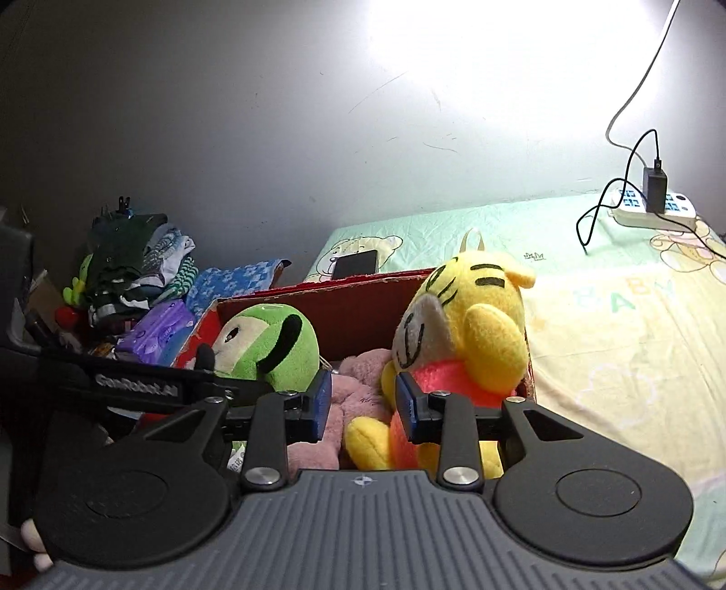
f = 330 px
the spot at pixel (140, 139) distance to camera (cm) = 64.6
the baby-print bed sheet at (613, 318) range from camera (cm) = 32.1
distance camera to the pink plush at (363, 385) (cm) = 25.3
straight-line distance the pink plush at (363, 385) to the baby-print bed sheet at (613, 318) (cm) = 30.3
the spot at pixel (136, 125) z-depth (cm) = 62.1
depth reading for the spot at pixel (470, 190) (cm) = 61.7
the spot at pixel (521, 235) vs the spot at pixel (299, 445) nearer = spot at pixel (299, 445)
